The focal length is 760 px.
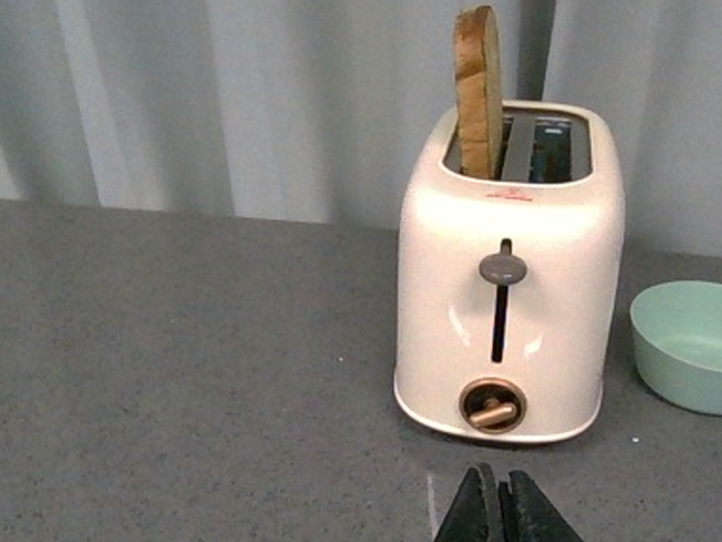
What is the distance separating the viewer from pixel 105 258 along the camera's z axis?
72.6cm

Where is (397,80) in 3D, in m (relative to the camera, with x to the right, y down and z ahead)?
(0.033, -0.168, 0.687)

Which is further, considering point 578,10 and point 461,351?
point 578,10

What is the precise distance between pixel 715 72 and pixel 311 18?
351 millimetres

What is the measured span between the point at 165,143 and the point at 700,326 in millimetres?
537

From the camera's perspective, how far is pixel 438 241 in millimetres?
404

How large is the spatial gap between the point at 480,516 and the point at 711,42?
64.6 centimetres

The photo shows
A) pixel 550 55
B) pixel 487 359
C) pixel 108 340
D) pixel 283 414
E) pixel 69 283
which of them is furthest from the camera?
pixel 69 283

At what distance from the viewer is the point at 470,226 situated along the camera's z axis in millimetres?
395

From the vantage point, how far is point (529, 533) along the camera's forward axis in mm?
80

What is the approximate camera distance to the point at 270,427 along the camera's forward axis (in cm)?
49.0

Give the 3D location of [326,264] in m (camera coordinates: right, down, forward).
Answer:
(-0.030, -0.005, 0.708)

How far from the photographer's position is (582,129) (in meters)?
0.522

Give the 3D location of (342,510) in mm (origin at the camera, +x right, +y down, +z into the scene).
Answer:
(-11, 135, 419)

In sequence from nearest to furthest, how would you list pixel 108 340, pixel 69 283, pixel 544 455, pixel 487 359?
1. pixel 487 359
2. pixel 544 455
3. pixel 108 340
4. pixel 69 283

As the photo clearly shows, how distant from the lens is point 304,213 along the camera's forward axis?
2.569ft

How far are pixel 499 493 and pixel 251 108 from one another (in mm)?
680

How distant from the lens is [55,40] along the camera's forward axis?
0.747 meters

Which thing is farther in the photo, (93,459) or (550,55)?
(550,55)

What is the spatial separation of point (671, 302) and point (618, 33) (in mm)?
237

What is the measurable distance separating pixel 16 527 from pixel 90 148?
46.2 cm

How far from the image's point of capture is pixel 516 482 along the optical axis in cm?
9.0
